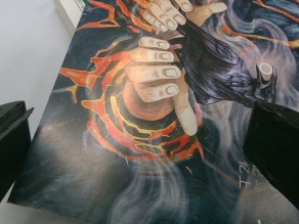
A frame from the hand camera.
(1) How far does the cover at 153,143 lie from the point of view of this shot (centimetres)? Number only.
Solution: 8.9
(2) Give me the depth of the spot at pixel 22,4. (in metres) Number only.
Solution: 0.145
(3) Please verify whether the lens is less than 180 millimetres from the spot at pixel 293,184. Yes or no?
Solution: yes
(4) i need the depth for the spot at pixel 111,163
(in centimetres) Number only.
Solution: 8.0
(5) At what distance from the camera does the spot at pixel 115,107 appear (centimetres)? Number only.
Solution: 8.9
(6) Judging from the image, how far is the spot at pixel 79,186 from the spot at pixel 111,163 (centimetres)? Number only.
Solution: 1.4
